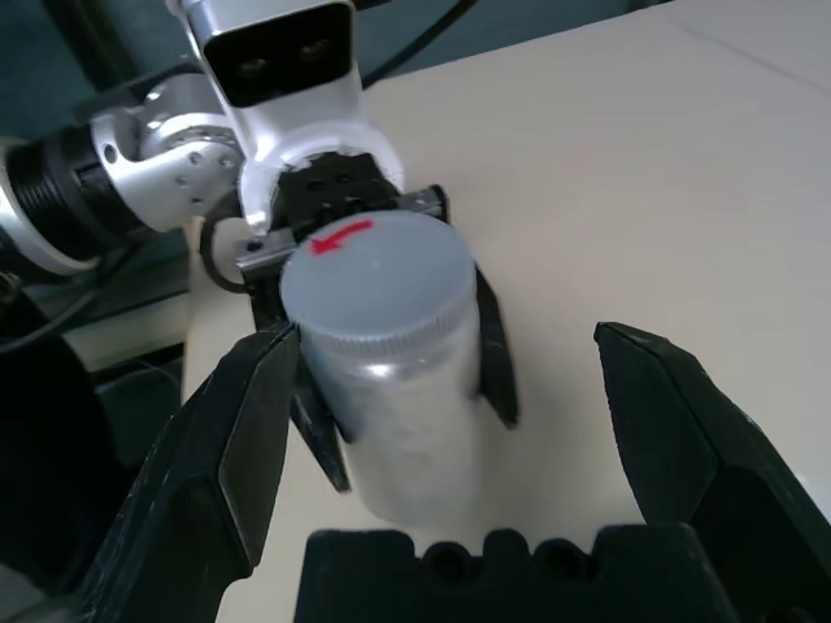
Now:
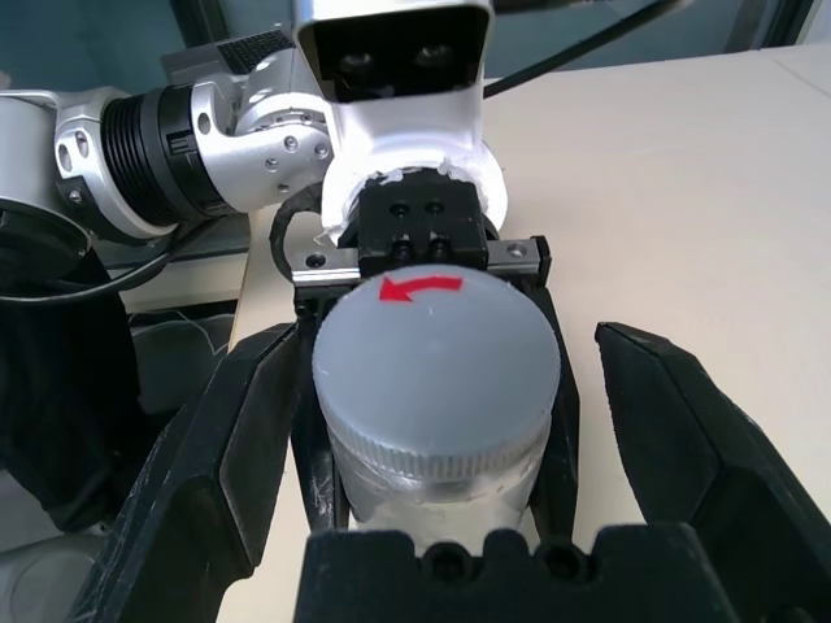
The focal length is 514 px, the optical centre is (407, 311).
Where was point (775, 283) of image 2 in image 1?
[684, 217]
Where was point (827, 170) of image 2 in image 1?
[716, 109]
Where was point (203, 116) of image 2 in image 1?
[108, 147]
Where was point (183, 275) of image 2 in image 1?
[138, 324]
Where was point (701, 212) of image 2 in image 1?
[611, 165]
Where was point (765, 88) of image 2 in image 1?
[653, 44]
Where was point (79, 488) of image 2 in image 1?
[67, 555]
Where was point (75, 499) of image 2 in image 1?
[65, 567]
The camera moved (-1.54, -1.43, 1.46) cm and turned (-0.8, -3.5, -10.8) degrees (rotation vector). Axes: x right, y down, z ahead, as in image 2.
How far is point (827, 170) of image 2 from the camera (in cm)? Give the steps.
Match in image 1: (716, 109)
Lens distortion: small
Corrected for the turn = (716, 109) rotated by (0.8, 3.5, 10.8) degrees = (797, 160)
Parallax in x = 797 - 827 = -30 px
Pixels from centre = 797 - 407 = 390 px
Depth = (focal length × move right - pixels from centre × move ahead) / parallax = (514 × (-1.54) - 390 × 1.46) / (-30) = (-791.56 - 569.4) / (-30) = -1360.96 / (-30) = 45.4 cm
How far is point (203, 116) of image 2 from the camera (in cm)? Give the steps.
Match in image 1: (108, 147)
Lens distortion: small
Corrected for the turn = (108, 147) rotated by (0.8, 3.5, 10.8) degrees = (182, 95)
Parallax in x = 182 - 203 = -21 px
Pixels from centre = 182 - 407 = -225 px
Depth = (focal length × move right - pixels from centre × move ahead) / parallax = (514 × (-1.54) - (-225) × 1.46) / (-21) = (-791.56 - (-328.5)) / (-21) = -463.06 / (-21) = 22.1 cm
